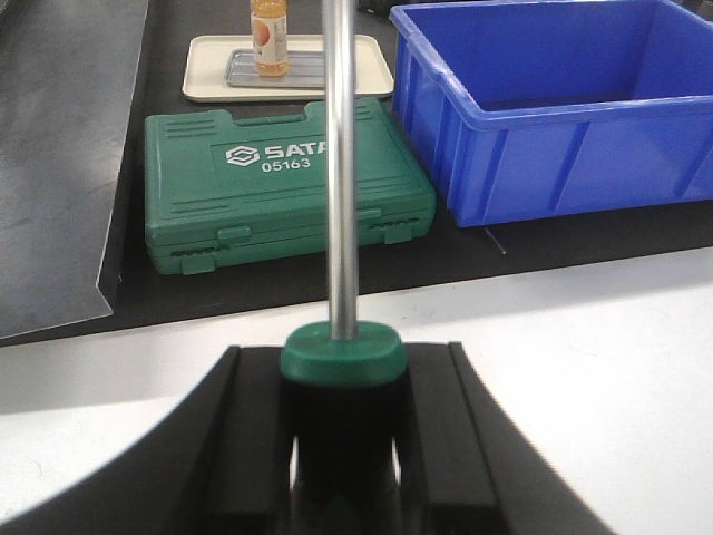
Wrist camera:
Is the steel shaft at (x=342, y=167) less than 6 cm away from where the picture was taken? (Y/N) N
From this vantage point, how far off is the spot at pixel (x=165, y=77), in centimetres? About 100 cm.
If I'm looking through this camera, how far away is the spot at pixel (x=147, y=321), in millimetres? Maybe 636 mm.
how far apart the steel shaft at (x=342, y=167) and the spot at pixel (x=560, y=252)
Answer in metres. Just about 0.68 m.
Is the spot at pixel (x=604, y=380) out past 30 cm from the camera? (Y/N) Y
